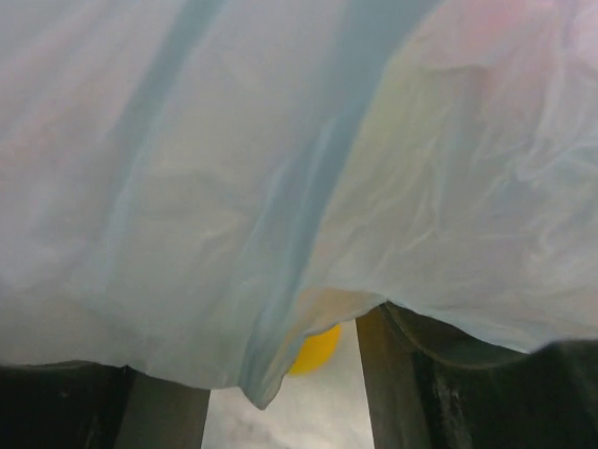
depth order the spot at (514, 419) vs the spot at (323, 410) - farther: spot at (323, 410)
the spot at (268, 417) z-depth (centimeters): 21.0
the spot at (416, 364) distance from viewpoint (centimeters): 6.6
